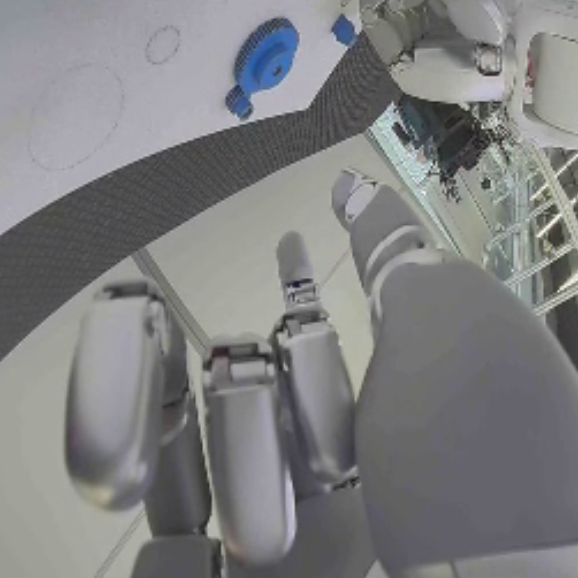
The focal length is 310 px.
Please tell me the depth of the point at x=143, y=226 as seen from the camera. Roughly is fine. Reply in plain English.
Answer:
Estimated at 34 cm.
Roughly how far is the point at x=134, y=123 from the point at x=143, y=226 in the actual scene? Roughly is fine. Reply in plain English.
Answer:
It's about 14 cm.
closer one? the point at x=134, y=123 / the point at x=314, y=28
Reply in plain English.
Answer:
The point at x=134, y=123, by the look of it.
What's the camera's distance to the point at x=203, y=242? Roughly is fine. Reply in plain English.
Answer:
Estimated at 116 cm.
